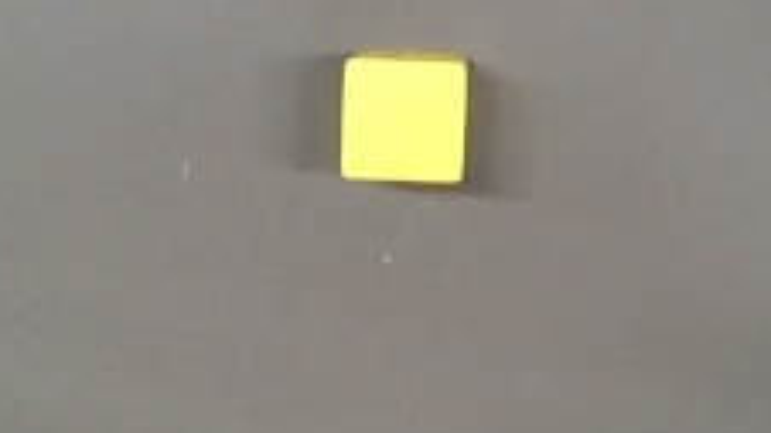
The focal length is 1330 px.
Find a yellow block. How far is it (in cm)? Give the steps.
Position in the image: (404, 114)
Edge pixels: (404, 56), (404, 182)
Span in pixels = 182 - 56 = 126 px
Physical span: about 5.1 cm
Depth = focal length * physical span / span in pixels = 1330 * 5.1 / 126 = 53.8 cm
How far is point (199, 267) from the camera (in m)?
0.593
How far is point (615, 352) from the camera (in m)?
0.585
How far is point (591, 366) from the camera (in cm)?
58.6
